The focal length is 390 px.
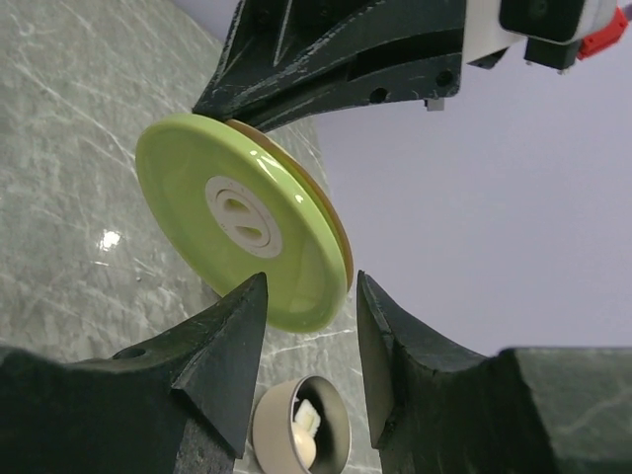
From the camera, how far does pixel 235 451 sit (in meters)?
0.101

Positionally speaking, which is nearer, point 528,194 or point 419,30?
point 419,30

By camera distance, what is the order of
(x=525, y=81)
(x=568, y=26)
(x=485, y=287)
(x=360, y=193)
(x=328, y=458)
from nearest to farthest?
(x=568, y=26)
(x=328, y=458)
(x=485, y=287)
(x=525, y=81)
(x=360, y=193)

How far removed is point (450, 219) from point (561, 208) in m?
0.174

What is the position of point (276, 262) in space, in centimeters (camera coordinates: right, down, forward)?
(-2.0, 1.2, 16.8)

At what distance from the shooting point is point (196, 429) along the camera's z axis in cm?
7.2

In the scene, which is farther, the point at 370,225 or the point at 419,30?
the point at 370,225

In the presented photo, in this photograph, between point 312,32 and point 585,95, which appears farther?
point 585,95

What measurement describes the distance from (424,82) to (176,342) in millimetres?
159

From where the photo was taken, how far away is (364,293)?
121 mm

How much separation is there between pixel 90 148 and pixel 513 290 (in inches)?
24.15

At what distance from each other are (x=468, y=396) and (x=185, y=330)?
6.9 cm

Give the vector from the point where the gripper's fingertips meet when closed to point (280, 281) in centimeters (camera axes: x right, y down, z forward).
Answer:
(-1.4, 0.3, 2.5)

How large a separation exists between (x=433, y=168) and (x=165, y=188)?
0.651 metres

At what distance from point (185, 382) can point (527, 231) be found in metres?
0.660

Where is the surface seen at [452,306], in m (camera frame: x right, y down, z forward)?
(0.220, 0.122, 0.658)

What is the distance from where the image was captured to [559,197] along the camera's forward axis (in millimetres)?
609

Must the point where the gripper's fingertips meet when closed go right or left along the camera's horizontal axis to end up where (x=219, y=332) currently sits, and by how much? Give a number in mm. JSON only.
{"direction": "left", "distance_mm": 18}

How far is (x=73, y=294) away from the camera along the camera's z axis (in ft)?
1.131

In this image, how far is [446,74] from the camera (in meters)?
0.183

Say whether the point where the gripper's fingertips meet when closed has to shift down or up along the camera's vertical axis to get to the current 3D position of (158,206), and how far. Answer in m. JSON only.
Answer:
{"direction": "up", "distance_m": 0.032}

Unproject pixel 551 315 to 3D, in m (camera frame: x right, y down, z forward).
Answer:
(0.338, 0.120, 0.571)

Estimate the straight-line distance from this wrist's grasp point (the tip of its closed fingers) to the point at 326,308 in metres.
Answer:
0.016

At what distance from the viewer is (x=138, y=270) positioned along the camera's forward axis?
0.408 metres

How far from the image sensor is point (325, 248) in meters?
0.135

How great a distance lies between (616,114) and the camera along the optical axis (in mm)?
596

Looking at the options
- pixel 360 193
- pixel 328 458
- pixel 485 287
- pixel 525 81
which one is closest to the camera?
pixel 328 458
